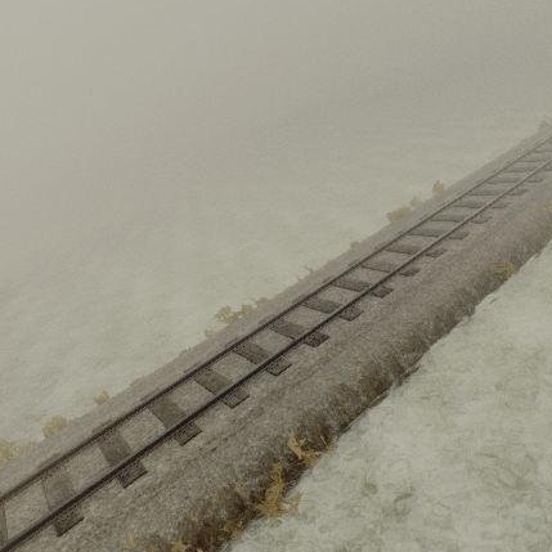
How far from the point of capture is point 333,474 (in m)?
8.64

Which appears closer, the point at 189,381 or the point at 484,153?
the point at 189,381

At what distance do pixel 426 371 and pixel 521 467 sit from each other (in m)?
2.94

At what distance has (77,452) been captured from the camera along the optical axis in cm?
935

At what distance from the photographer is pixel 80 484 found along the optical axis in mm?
8525

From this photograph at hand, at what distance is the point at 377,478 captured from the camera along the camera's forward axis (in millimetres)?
8447

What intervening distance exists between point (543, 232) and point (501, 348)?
5604mm

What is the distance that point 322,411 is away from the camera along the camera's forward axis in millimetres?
9296

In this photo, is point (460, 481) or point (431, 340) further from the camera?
point (431, 340)

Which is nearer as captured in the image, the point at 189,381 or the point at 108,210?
the point at 189,381

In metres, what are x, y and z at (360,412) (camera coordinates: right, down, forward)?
(1.88, 3.12, 9.56)

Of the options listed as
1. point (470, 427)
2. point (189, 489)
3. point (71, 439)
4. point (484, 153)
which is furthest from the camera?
point (484, 153)

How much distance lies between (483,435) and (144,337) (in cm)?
1223

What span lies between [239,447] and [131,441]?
2.73 metres

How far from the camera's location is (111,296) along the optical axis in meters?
21.7

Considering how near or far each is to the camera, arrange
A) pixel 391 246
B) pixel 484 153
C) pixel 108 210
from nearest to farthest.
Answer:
pixel 391 246
pixel 484 153
pixel 108 210

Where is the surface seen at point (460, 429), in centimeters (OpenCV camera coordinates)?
(387, 328, 918)

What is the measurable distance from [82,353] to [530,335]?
1550 centimetres

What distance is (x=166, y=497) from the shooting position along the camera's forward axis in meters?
7.91
